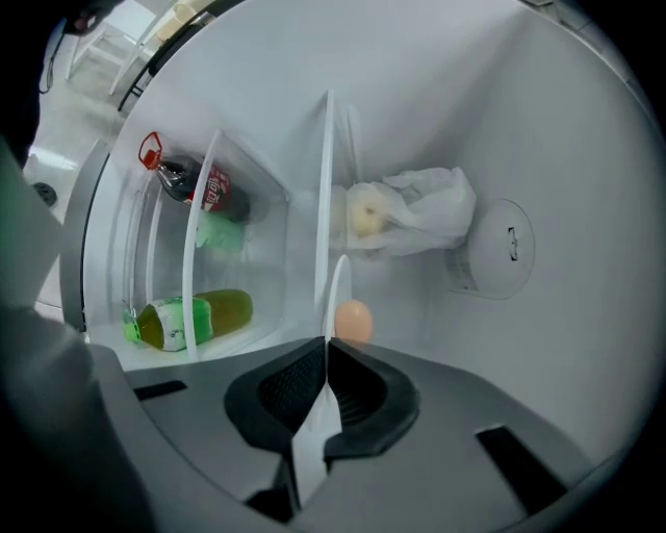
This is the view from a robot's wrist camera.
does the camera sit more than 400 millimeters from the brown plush The camera can't see the brown plush from here.
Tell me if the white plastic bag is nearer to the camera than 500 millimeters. yes
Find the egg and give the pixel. column 354, row 320
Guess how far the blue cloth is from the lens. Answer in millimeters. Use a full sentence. This image doesn't seem to have a blue cloth in it.
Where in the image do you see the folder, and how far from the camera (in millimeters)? I can't find the folder in this picture.
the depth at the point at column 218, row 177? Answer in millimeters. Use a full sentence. The point at column 218, row 177 sits 271 millimeters from the camera.
